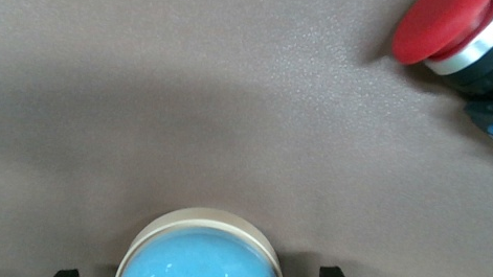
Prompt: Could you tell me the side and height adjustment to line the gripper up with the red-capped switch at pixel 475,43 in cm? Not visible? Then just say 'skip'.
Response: Correction is 8 cm to the right and 9 cm up.

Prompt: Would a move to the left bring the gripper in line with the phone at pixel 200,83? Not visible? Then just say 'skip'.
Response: skip

